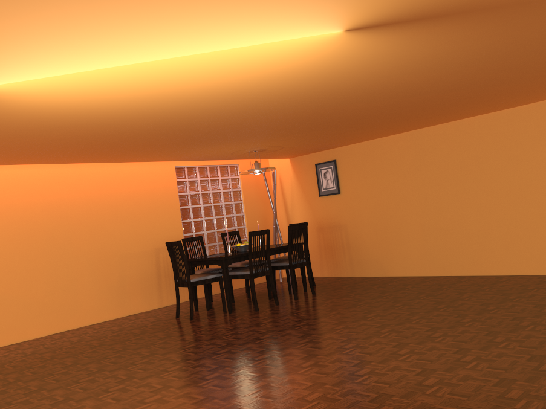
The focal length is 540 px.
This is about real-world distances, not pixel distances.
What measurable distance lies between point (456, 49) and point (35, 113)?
96.9 inches

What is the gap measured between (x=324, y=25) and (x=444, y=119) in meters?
3.70

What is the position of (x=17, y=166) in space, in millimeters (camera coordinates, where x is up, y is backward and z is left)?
(389, -5505, 2610)

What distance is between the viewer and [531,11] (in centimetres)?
245

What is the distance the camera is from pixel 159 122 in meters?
3.96

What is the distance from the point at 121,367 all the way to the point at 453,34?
10.00 ft

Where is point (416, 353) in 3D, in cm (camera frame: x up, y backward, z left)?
(-90, -322, -86)

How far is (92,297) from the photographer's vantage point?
5914 mm

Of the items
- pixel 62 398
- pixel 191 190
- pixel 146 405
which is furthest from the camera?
pixel 191 190

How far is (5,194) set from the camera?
5400 millimetres

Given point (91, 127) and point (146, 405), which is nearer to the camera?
point (146, 405)

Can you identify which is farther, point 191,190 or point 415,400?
point 191,190

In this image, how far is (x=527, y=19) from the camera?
255cm

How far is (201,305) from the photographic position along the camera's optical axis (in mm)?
6254

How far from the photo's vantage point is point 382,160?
6.58 m

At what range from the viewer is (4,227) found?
536 cm

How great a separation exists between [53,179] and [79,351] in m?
2.05

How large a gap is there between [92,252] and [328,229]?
3.06 meters

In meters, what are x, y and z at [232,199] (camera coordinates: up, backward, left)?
(0.08, -7.46, 0.56)

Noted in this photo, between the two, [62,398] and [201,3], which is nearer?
[201,3]

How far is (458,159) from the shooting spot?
588 cm

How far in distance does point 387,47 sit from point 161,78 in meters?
1.18

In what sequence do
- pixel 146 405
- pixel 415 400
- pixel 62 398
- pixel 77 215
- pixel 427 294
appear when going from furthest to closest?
pixel 77 215, pixel 427 294, pixel 62 398, pixel 146 405, pixel 415 400
